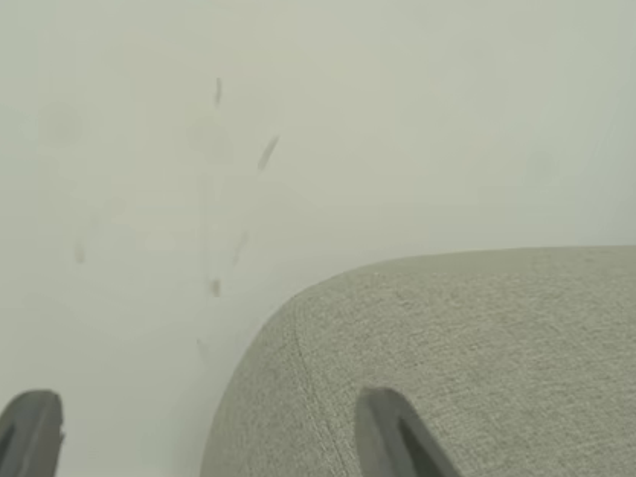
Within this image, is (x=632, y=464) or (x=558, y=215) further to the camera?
(x=558, y=215)

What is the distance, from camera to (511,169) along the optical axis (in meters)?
0.52

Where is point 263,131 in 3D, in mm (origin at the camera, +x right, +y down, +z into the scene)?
(-35, -65, 479)

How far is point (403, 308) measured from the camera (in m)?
0.31

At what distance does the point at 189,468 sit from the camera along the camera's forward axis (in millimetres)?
543

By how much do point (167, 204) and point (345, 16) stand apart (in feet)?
0.51

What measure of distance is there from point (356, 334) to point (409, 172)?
0.22m

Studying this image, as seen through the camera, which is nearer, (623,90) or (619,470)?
(619,470)

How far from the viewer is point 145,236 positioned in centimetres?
48.3

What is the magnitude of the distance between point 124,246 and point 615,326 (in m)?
0.31

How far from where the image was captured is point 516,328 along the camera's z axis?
0.28m

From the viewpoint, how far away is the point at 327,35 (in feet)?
1.53

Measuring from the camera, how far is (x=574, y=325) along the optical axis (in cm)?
28.7

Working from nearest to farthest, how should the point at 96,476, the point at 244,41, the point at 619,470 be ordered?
the point at 619,470 → the point at 244,41 → the point at 96,476

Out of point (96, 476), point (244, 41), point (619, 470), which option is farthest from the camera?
point (96, 476)

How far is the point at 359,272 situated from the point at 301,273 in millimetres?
154

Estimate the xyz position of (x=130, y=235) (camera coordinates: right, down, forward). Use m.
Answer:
(-0.123, -0.003, 0.482)

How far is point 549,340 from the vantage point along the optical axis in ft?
0.91

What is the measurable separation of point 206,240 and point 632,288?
26.8 centimetres

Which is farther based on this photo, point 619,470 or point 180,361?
point 180,361

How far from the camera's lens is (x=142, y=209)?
1.569ft

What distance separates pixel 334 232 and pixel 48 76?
203 mm

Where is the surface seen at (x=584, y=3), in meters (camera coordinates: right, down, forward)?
(0.157, -0.136, 0.492)
